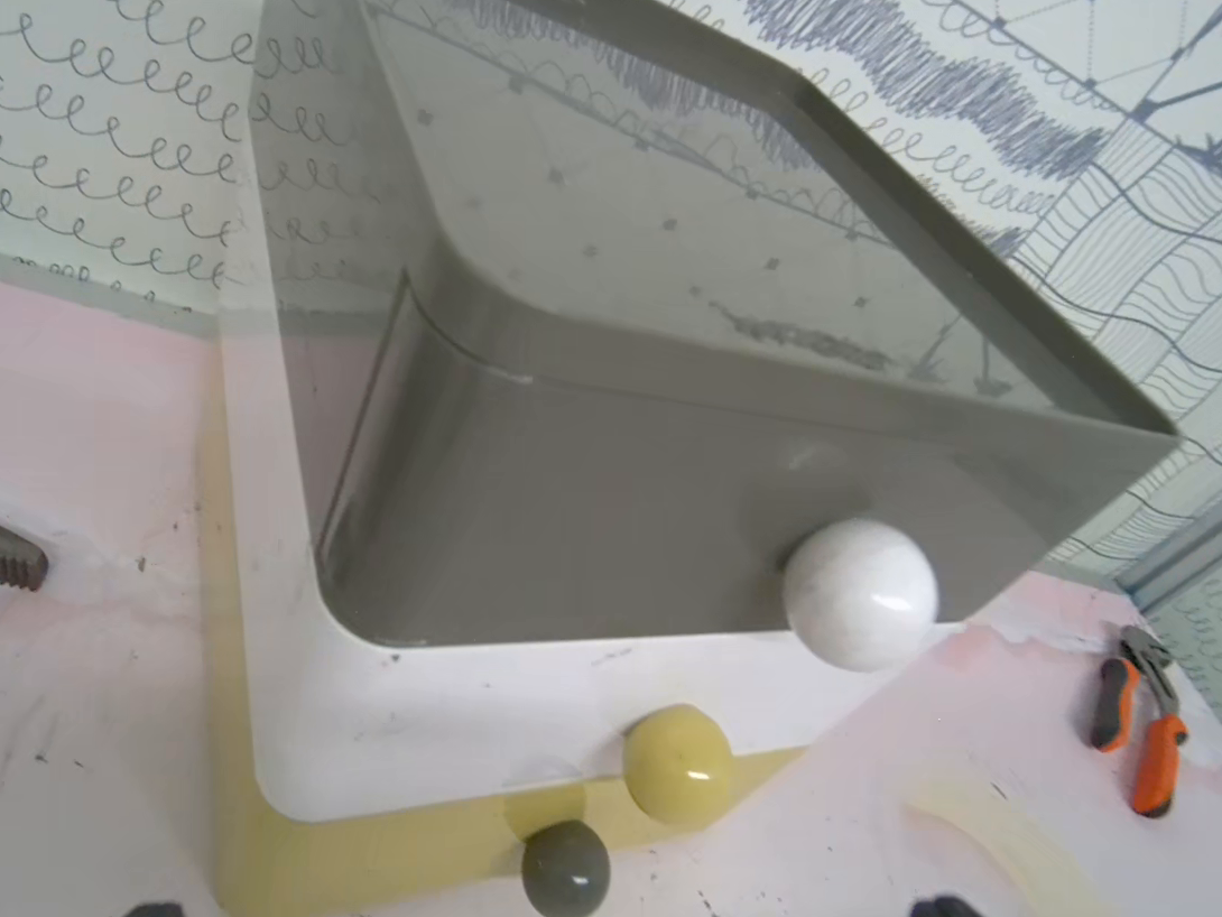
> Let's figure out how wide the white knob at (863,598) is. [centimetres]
About 2.8 centimetres, judging by the image.
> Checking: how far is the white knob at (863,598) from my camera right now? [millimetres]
Depth: 142 millimetres.
